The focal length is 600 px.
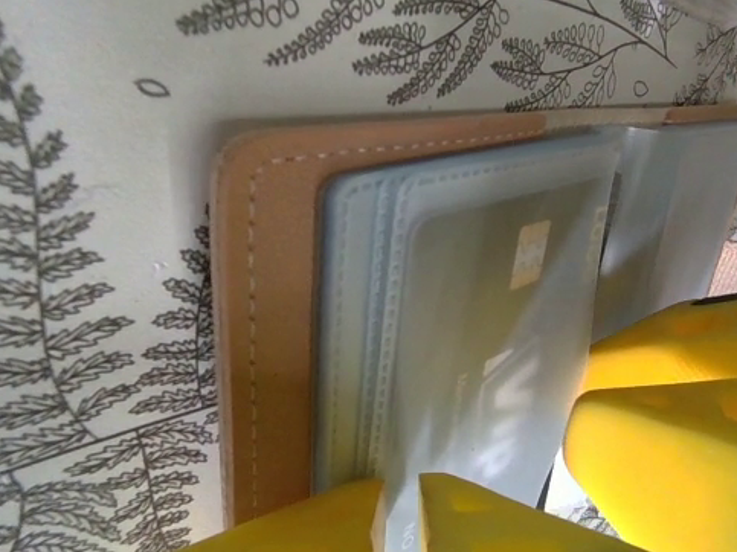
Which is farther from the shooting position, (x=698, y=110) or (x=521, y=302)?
(x=698, y=110)

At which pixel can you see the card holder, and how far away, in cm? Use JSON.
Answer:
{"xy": [267, 348], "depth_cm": 7.3}

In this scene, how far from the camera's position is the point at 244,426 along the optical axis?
0.075 metres

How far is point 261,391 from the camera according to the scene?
0.075 m

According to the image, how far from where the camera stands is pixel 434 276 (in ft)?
0.269

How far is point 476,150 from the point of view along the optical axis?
87 millimetres

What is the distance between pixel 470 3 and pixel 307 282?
4.6cm

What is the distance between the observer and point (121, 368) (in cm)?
6.8

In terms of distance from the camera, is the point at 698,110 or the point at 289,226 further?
the point at 698,110

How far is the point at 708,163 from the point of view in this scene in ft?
0.459

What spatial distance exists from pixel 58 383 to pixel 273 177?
0.032 m

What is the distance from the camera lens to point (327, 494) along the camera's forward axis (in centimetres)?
8.3

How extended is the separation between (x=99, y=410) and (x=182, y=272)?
0.018 metres

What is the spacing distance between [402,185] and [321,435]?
35 millimetres

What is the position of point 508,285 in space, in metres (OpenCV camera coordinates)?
(0.022, 0.002, 0.094)

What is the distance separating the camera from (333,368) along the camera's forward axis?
0.077 m

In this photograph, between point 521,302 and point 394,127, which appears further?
point 521,302

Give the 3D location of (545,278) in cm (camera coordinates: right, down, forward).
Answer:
(3.0, 0.0, 10.1)
